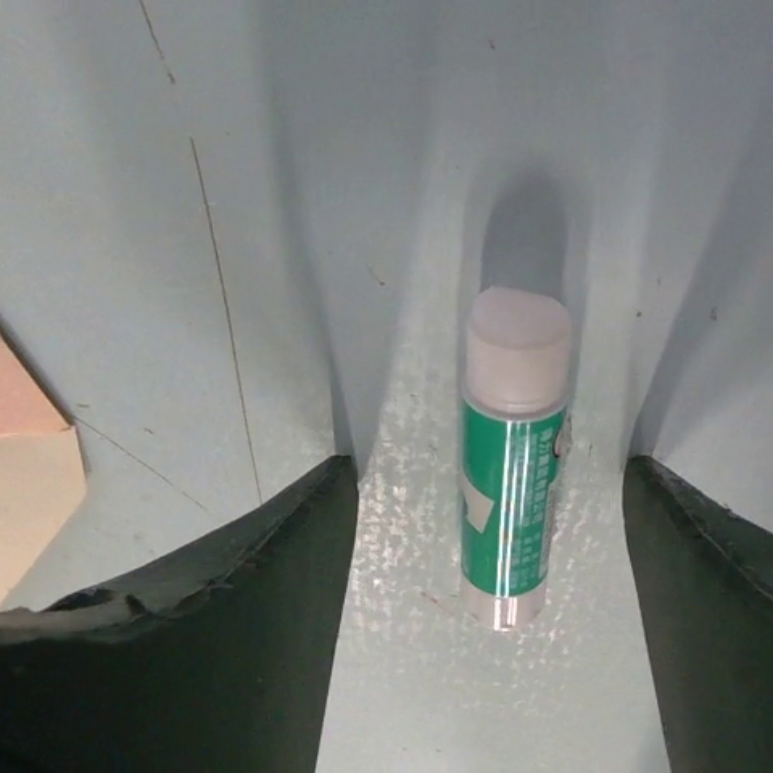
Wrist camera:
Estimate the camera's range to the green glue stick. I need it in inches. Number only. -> 4.6
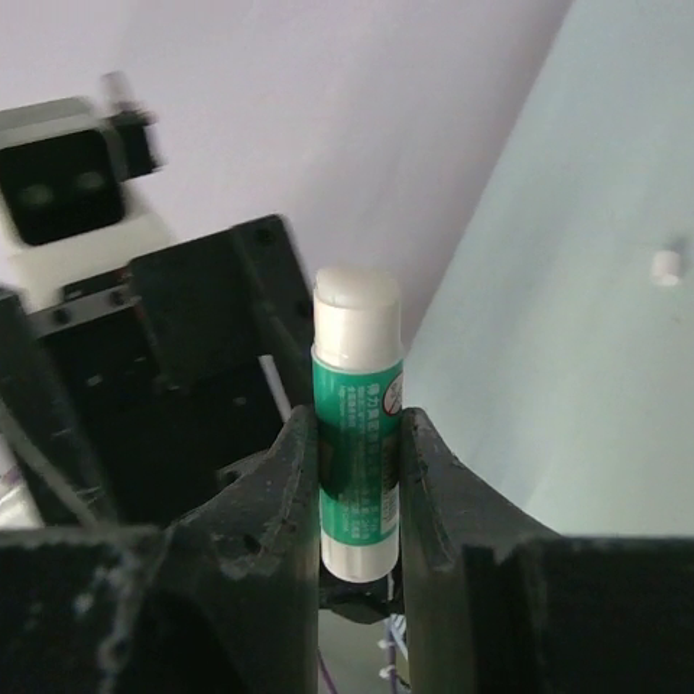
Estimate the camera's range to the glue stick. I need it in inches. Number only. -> 4.6
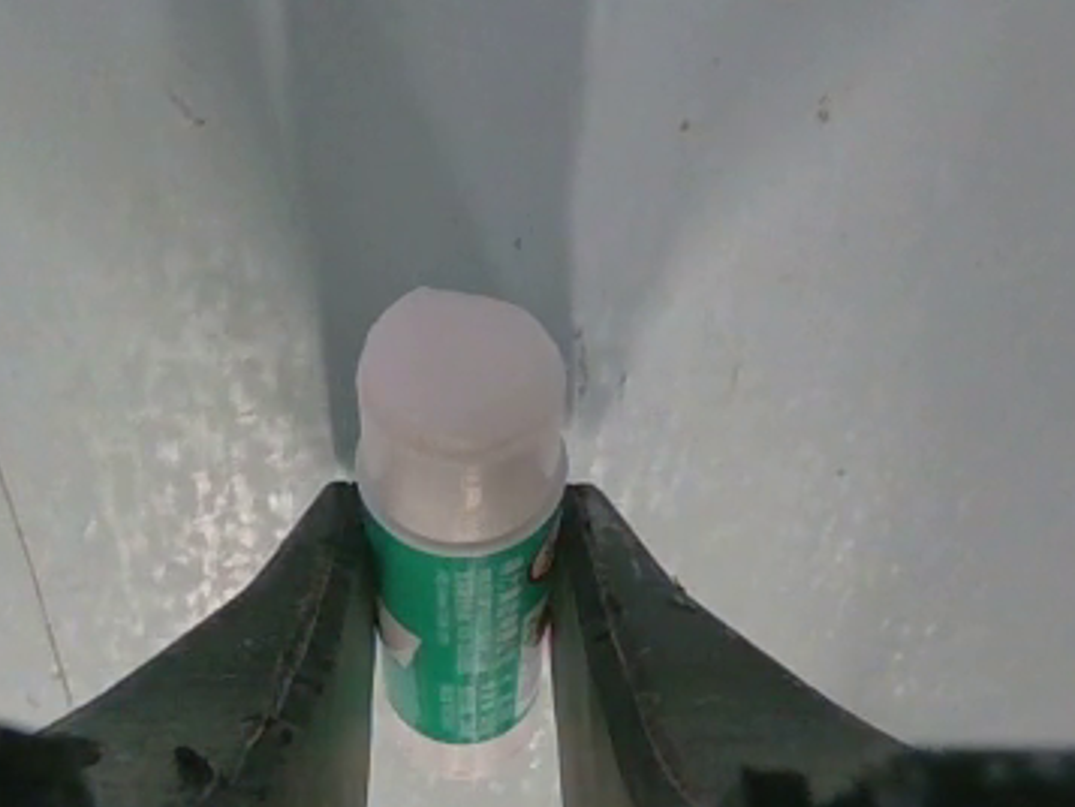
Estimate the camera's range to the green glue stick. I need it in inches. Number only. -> 4.3
